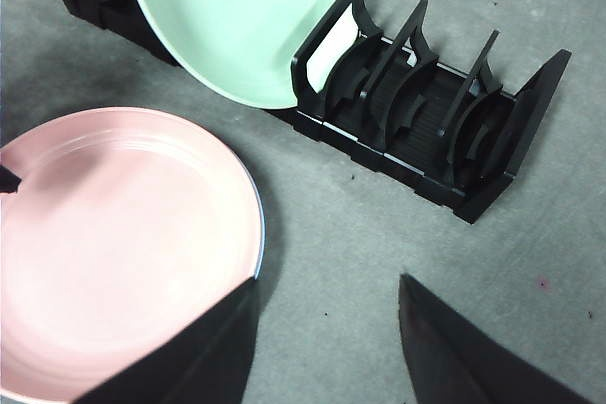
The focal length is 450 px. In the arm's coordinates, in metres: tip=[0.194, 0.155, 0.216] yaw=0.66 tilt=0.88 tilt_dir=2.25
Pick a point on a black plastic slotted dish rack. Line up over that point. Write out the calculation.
Black plastic slotted dish rack: pixel (367, 108)
Going straight down, the gripper lands at: (333, 374)
Offset right in the picture: about 0.024 m
Offset up in the picture: about 0.168 m
Picture right, in the arm's axes = (cos(yaw), sin(yaw)) = (cos(0.66), sin(0.66)) = (0.790, 0.613)
Picture up, in the arm's axes = (-sin(yaw), cos(yaw)) = (-0.613, 0.790)
Move = offset right * picture right + offset up * picture up = 0.024 * (0.790, 0.613) + 0.168 * (-0.613, 0.790) = (-0.084, 0.147) m
Target = tip + move = (0.194, 0.155) + (-0.084, 0.147) = (0.110, 0.302) m
Distance to move = sqrt((-0.084)^2 + 0.147^2) = 0.169 m
Lined up already (within 0.02 m)? 0.169 >= 0.02, so no
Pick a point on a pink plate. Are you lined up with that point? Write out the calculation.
Pink plate: pixel (132, 221)
Going straight down, the gripper lands at: (333, 374)
Offset right in the picture: about -0.146 m
Offset up in the picture: about 0.101 m
Picture right, in the arm's axes = (cos(yaw), sin(yaw)) = (cos(0.66), sin(0.66)) = (0.790, 0.613)
Picture up, in the arm's axes = (-sin(yaw), cos(yaw)) = (-0.613, 0.790)
Move = offset right * picture right + offset up * picture up = -0.146 * (0.790, 0.613) + 0.101 * (-0.613, 0.790) = (-0.177, -0.010) m
Target = tip + move = (0.194, 0.155) + (-0.177, -0.010) = (0.017, 0.145) m
Distance to move = sqrt((-0.177)^2 + (-0.010)^2) = 0.177 m
Lined up (within 0.02 m)? 0.177 >= 0.02, so no
